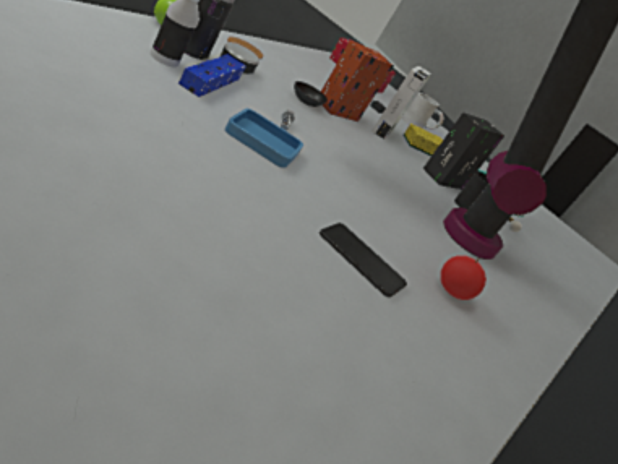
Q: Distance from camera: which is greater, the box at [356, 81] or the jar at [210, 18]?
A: box
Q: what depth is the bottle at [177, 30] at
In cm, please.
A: 102.3
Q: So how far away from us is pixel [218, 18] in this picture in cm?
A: 111.7
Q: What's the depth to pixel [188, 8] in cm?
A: 101.2
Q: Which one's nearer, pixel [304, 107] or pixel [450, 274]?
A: pixel [450, 274]
